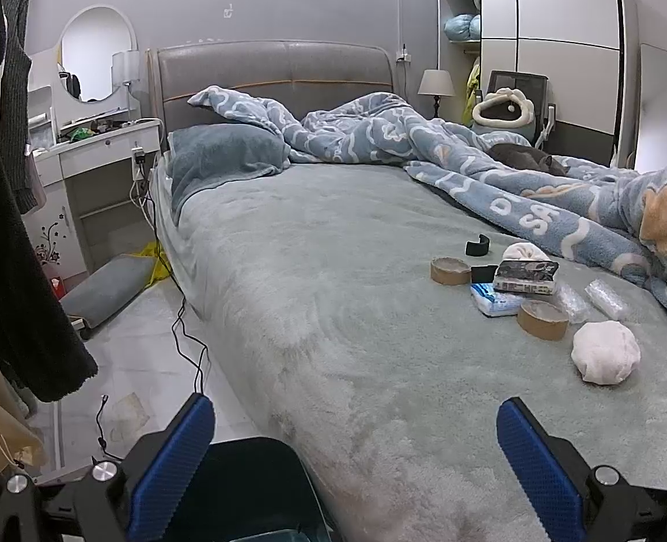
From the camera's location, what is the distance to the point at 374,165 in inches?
44.62

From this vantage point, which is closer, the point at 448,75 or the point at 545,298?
the point at 545,298

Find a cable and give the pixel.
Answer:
[189,343]

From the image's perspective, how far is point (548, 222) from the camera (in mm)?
507

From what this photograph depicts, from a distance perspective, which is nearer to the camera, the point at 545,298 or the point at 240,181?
the point at 545,298

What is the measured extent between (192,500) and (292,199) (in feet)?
2.075

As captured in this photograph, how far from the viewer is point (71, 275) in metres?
1.322

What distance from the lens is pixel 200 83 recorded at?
1500mm

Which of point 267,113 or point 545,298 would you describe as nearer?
point 545,298

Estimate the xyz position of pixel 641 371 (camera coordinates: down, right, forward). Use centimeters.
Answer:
(9.3, 30.5, 24.2)

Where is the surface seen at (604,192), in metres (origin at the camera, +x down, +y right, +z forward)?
(-0.144, 0.454, 0.461)

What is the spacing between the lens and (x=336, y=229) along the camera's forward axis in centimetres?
60.3

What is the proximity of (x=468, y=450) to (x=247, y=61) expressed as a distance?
1947 mm

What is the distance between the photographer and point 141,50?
137.3 cm

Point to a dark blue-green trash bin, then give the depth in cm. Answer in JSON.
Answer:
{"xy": [264, 539], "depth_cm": 48.9}

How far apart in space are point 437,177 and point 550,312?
0.539 metres

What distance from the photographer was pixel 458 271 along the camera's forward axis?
0.411 meters

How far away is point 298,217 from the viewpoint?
67.3 centimetres

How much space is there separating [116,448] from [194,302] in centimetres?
43.4
